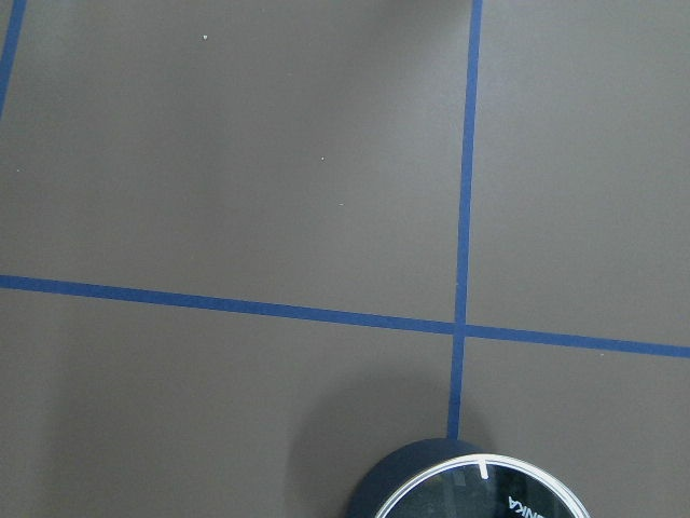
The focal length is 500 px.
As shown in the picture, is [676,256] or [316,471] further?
[676,256]

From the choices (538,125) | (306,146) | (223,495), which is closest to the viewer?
(223,495)

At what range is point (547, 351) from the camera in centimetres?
43.9

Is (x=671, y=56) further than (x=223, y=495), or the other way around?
(x=671, y=56)

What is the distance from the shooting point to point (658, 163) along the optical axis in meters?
0.476

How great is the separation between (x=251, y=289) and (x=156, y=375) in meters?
0.099

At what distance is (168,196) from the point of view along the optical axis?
0.411 m

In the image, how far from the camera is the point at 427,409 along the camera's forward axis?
41.8 cm

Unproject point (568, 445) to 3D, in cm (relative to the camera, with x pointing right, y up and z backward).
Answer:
(19.3, -15.9, -43.1)

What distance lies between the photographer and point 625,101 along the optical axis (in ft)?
1.574

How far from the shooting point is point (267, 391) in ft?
1.323

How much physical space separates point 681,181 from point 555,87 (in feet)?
0.497

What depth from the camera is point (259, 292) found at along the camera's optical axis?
1.351 feet

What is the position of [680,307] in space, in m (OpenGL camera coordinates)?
(0.310, -0.043, -0.461)

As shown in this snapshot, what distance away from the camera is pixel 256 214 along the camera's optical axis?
41.9cm

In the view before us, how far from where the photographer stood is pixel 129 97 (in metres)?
0.416

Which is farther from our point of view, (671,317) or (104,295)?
(671,317)

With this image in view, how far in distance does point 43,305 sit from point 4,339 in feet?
0.121

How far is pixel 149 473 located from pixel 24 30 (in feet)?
1.224

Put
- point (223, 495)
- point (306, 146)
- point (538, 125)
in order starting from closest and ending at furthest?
point (223, 495)
point (306, 146)
point (538, 125)

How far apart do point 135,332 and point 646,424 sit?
445mm

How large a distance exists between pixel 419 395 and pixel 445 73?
0.944ft

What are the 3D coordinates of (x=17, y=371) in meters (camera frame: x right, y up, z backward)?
(-0.249, -0.084, -0.380)
